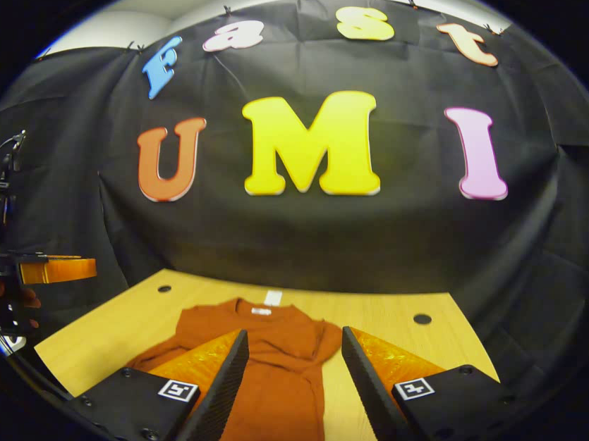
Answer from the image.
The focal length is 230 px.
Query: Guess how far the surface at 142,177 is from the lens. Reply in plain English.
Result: About 662 mm from the camera.
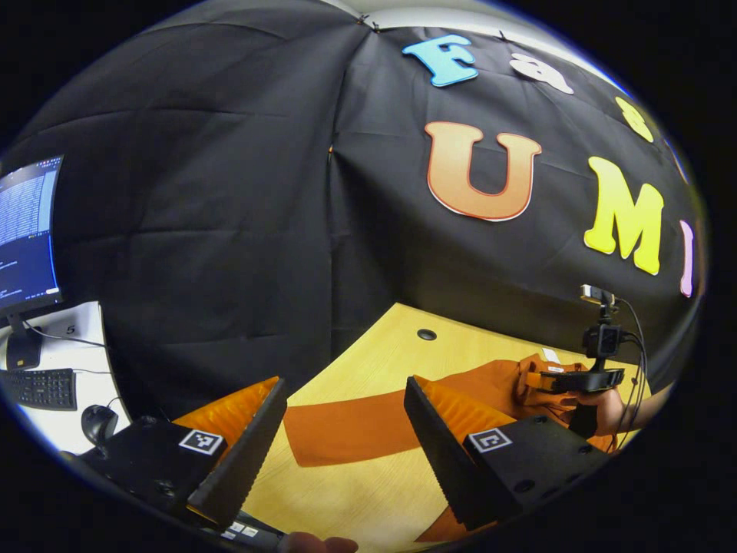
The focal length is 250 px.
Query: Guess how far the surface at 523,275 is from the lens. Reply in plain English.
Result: About 524 mm from the camera.
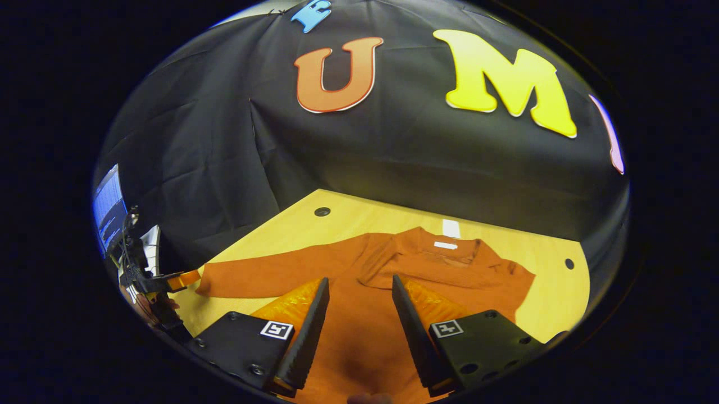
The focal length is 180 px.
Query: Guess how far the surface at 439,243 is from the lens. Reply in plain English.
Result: About 423 mm from the camera.
